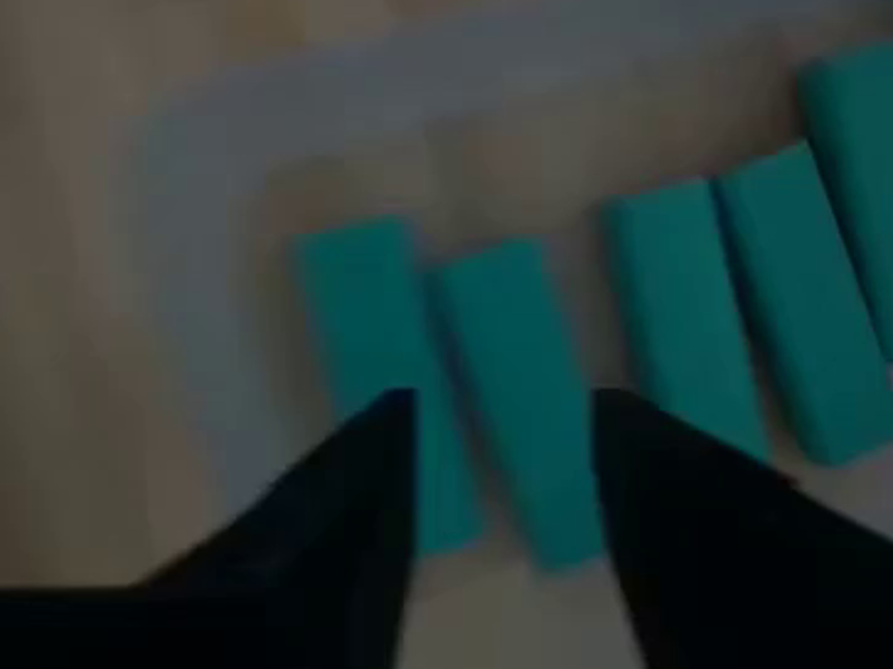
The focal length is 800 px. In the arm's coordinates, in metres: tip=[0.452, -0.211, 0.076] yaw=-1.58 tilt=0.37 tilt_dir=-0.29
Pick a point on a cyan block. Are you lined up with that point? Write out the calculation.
Cyan block: pixel (360, 279)
Where the gripper would land: (449, 371)
Error right in the image ≈ -0.019 m
Error up in the image ≈ 0.020 m
Image right, in the arm's axes = (cos(yaw), sin(yaw)) = (cos(-1.58), sin(-1.58)) = (-0.009, -1.000)
Image up, in the arm's axes = (-sin(yaw), cos(yaw)) = (1.000, -0.009)
Move = error right · image right + error up · image up = -0.019 · (-0.009, -1.000) + 0.020 · (1.000, -0.009) = (0.020, 0.019) m
Goal = tip + move = (0.452, -0.211) + (0.020, 0.019) = (0.472, -0.192) m
Length of the move = √(0.020² + 0.019²) = 0.028 m
Lined up (within 0.02 m)? 0.028 ≥ 0.02, so no
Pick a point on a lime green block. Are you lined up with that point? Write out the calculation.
Lime green block: pixel (785, 242)
Where the gripper would land: (449, 371)
Error right in the image ≈ 0.074 m
Error up in the image ≈ 0.028 m
Image right, in the arm's axes = (cos(yaw), sin(yaw)) = (cos(-1.58), sin(-1.58)) = (-0.009, -1.000)
Image up, in the arm's axes = (-sin(yaw), cos(yaw)) = (1.000, -0.009)
Move = error right · image right + error up · image up = 0.074 · (-0.009, -1.000) + 0.028 · (1.000, -0.009) = (0.027, -0.074) m
Goal = tip + move = (0.452, -0.211) + (0.027, -0.074) = (0.479, -0.285) m
Length of the move = √(0.027² + (-0.074)²) = 0.079 m
Lined up (within 0.02 m)? 0.079 ≥ 0.02, so no
